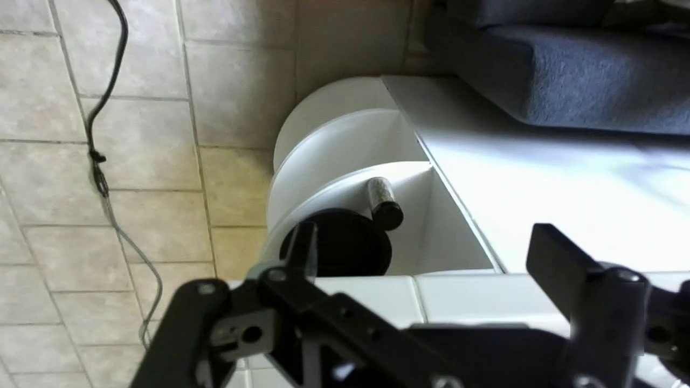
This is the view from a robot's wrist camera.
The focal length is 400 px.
- is the spice bottle at 384,203 over 0.02 m wide
- yes
- Could you figure out which of the spice bottle at 384,203 and the black bowl at 350,248 is farther away?
- the black bowl
